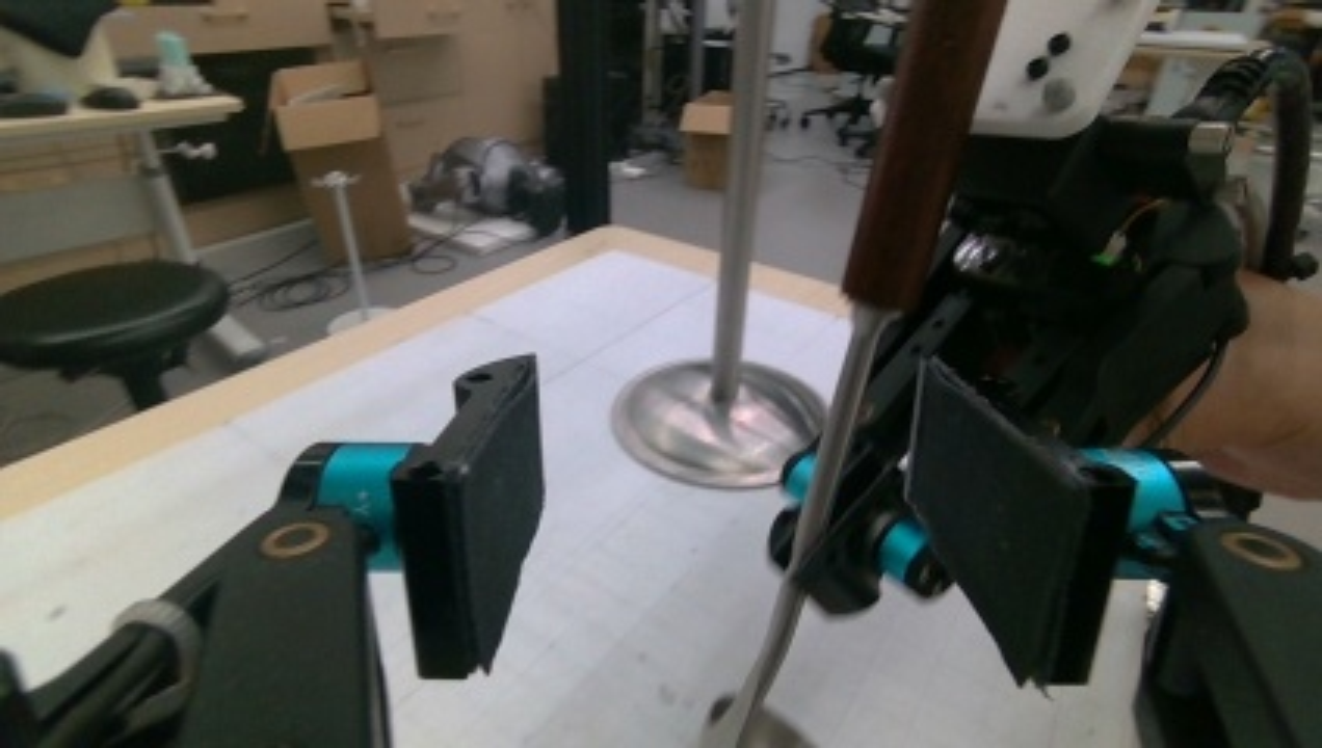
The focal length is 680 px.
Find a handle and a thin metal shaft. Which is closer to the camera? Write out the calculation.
Handle: at (949, 42), depth ≈ 11.2 cm
Thin metal shaft: at (737, 191), depth ≈ 37.2 cm
Comparison: 11.2 < 37.2
Closer: handle
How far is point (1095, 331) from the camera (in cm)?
15.7
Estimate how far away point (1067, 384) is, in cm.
15.7
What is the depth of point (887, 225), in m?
0.128
